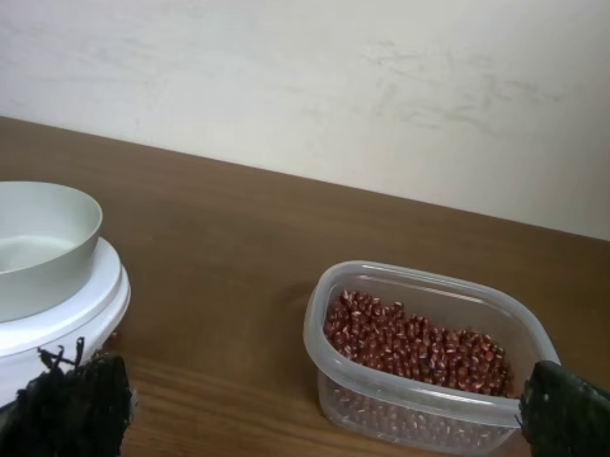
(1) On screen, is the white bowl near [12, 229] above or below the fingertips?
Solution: Above.
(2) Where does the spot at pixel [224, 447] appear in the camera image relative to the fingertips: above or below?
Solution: Below.
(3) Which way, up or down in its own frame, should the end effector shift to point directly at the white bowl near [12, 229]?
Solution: Down.
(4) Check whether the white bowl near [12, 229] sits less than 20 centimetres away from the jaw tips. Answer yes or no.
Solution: No.
